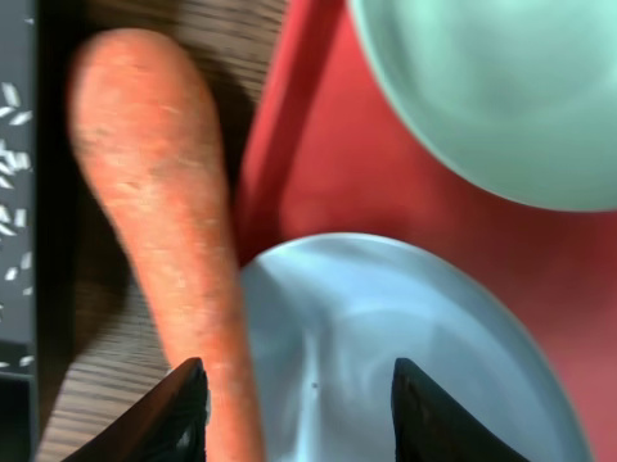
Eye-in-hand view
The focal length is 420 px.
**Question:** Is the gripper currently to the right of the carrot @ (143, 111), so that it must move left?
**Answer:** Yes

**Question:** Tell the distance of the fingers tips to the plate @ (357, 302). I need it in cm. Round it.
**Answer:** 5

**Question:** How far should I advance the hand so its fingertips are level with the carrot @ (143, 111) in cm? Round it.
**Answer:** 4

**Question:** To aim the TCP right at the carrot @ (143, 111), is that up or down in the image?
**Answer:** up

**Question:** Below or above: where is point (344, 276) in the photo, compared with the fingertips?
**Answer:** Above

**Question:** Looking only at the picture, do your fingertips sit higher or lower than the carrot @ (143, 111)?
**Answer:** Lower

